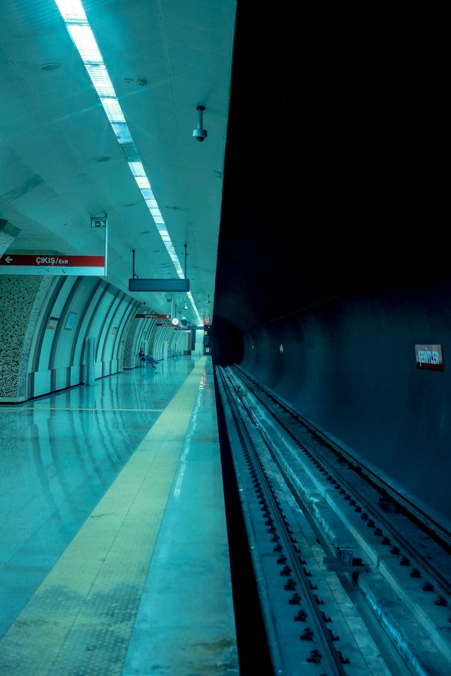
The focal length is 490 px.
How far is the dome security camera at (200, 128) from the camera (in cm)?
487.9
